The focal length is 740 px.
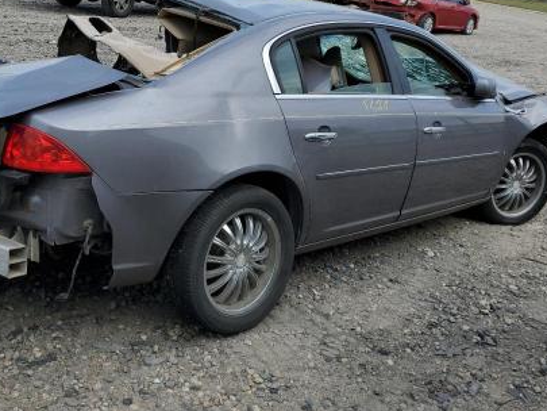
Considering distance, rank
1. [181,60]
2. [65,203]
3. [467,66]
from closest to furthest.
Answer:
1. [65,203]
2. [181,60]
3. [467,66]

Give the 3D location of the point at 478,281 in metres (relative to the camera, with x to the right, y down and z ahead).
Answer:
(1.30, 0.48, 4.85)

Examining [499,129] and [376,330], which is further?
[499,129]

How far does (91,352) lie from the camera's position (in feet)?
11.4

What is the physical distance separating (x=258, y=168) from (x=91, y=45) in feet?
5.07

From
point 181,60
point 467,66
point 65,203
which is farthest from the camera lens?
point 467,66

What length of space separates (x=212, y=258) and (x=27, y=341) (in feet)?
3.13

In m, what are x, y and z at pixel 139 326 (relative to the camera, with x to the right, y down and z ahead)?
(-0.67, 0.61, 3.72)

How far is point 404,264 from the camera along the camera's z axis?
16.2 ft

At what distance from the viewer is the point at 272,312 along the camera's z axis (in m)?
4.05

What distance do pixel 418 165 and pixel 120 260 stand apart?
81.0 inches

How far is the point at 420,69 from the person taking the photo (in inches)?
185

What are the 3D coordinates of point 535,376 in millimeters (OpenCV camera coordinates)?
(1301, 849, 3854)

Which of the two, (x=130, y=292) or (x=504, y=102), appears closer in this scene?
(x=130, y=292)

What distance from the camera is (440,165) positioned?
4.73 meters

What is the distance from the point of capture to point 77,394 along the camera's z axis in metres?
3.17

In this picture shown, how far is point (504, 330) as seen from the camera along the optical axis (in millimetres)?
4284

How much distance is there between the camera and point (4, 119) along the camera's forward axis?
3.05 meters

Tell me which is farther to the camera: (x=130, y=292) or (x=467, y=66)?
(x=467, y=66)

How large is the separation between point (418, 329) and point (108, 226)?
1874 millimetres

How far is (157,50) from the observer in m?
3.98

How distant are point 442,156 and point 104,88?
2285 mm

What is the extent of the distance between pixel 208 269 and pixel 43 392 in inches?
36.9
